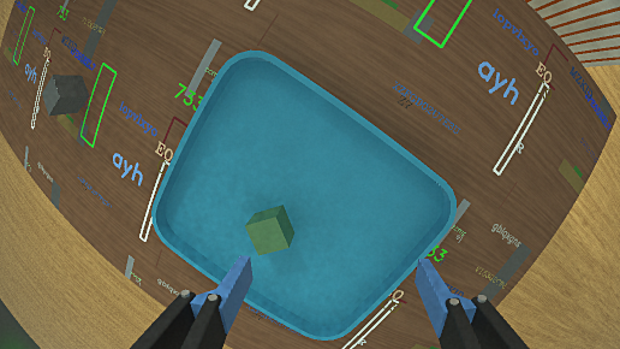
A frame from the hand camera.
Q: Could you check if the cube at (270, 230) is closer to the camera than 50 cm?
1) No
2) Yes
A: 2) Yes
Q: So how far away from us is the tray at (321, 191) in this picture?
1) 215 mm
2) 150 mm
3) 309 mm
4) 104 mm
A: 3) 309 mm
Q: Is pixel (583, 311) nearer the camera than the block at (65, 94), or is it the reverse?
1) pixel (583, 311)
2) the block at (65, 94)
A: 2) the block at (65, 94)
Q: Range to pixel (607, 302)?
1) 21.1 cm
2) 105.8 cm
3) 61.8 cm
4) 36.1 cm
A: 2) 105.8 cm
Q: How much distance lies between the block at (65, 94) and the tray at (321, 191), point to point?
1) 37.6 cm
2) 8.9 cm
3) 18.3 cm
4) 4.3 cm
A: 1) 37.6 cm
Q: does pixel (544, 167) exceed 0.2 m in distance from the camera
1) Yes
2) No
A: 1) Yes
